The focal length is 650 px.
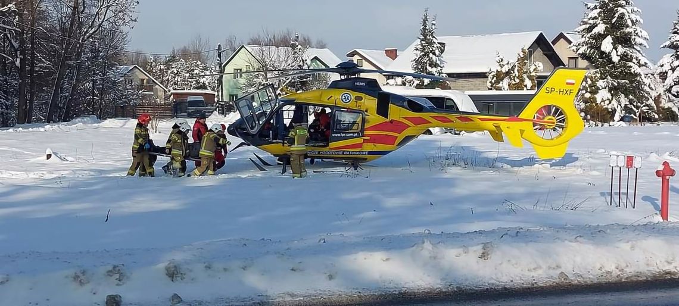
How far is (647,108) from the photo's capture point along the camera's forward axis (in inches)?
1989

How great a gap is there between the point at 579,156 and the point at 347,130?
8643 millimetres

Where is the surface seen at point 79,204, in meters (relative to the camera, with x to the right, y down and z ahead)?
(-4.43, 0.88, 11.12)

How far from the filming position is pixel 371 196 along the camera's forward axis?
12.4 m

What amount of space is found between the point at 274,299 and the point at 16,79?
47.0 m

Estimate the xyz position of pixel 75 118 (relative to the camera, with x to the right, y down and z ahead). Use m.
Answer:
(-20.67, -2.73, 51.19)

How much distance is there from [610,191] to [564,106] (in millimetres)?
4020

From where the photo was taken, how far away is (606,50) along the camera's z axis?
47.8m

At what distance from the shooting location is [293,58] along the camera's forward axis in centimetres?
6731

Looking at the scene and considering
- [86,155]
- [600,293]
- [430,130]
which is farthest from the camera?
[430,130]

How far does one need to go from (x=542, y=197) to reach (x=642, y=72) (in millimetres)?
41128

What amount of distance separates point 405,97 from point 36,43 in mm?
37588

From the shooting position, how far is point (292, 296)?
6.11 m

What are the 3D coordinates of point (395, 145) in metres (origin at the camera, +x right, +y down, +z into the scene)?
(1.42, -0.19, 16.61)

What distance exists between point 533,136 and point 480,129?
1332 millimetres

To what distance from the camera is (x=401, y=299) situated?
6148mm

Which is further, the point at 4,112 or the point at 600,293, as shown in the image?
the point at 4,112

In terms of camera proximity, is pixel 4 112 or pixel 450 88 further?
pixel 450 88

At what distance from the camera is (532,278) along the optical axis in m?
6.76

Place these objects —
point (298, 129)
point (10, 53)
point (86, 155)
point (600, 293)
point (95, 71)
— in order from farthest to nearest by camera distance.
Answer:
point (95, 71) → point (10, 53) → point (86, 155) → point (298, 129) → point (600, 293)

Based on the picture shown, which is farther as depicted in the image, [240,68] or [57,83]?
[240,68]

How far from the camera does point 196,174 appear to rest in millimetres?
15055

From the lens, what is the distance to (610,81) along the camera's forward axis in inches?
1884
